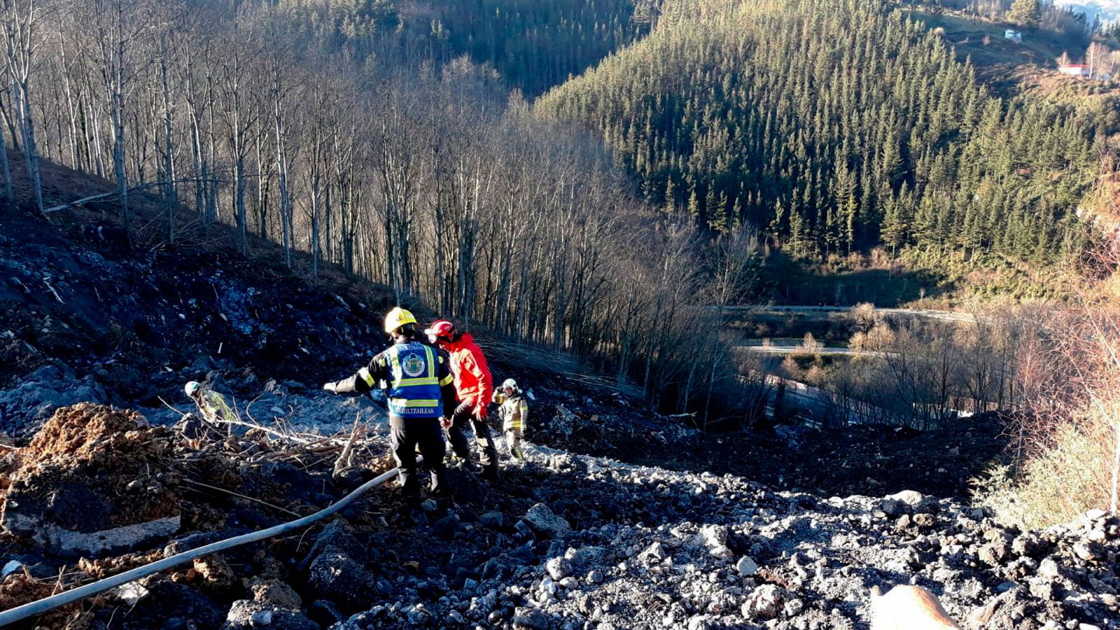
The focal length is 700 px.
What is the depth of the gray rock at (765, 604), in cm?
449.2
